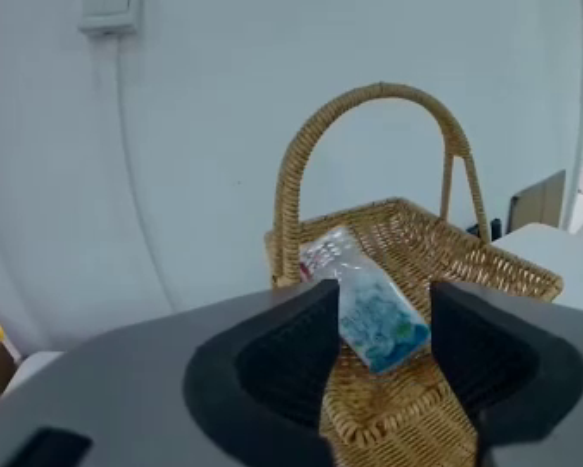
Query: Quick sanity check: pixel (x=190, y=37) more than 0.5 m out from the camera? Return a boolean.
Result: false
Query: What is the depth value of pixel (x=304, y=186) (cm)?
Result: Close to 48 cm.
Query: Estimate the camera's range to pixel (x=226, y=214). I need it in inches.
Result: Depth: 18 in.
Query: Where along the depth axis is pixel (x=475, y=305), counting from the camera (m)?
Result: Its depth is about 0.07 m.
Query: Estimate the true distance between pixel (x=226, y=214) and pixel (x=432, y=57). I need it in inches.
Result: My estimate is 21 in.
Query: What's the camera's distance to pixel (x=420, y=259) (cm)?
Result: I'd estimate 22 cm.
